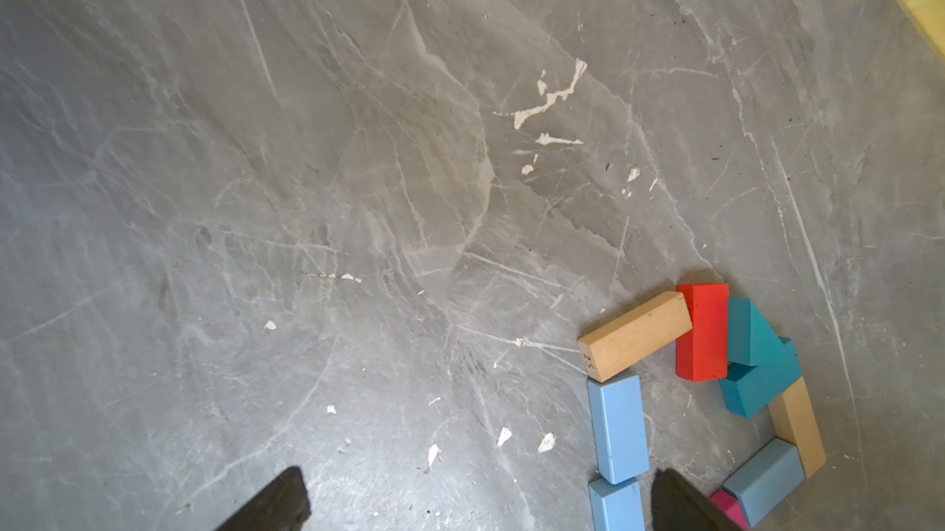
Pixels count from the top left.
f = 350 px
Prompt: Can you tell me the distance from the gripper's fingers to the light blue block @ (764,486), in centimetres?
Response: It's 28.0 cm.

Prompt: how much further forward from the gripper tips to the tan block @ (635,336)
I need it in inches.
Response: Approximately 4.7 in.

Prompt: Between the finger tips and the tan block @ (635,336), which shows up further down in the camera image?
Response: The finger tips are further down in the camera image.

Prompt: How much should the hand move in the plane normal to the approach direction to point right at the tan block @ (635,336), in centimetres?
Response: Go 10.0 cm right and 3.3 cm down.

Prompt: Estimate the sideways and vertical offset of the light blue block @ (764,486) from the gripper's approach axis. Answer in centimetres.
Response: Move 21.3 cm right and 14.7 cm down.

